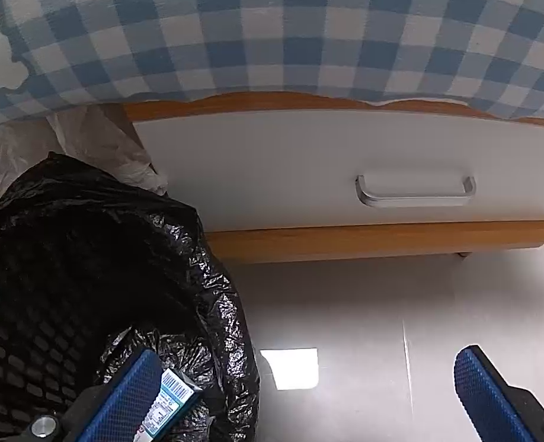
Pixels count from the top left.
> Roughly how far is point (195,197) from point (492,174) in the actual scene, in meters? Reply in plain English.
The direct distance between point (195,197) and point (492,174) works out to 0.250 meters.
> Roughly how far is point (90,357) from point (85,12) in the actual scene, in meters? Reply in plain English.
The direct distance between point (90,357) and point (85,12) works out to 0.416 meters.
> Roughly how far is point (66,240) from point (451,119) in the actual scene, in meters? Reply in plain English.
The direct distance between point (66,240) and point (451,119) works out to 0.317 meters.
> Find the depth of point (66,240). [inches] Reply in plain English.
Measured from the camera, point (66,240) is 11.3 inches away.
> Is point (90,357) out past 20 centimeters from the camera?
yep
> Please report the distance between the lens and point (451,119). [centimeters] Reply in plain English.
Measured from the camera, point (451,119) is 21.2 centimeters away.
